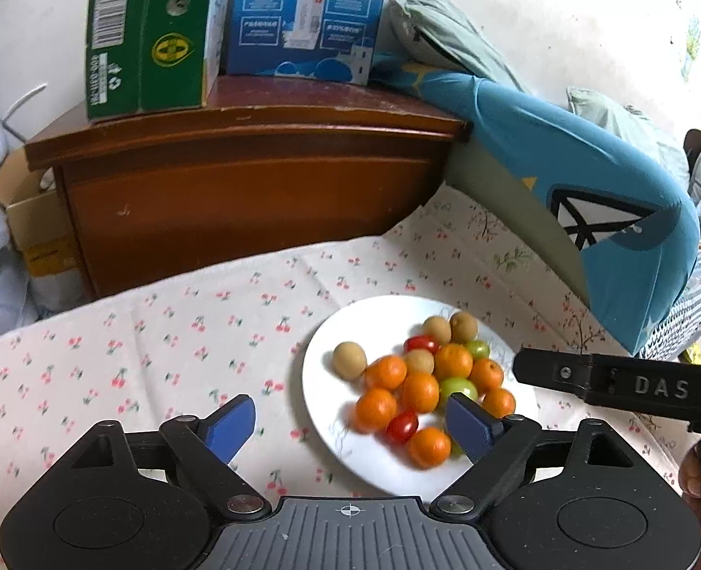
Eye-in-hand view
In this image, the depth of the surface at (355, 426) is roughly 245mm.
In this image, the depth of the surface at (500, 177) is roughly 377mm.
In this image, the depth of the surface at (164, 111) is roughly 265mm.
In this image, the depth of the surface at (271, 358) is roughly 291mm.
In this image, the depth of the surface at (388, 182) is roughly 430mm.
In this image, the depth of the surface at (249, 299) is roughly 337mm.
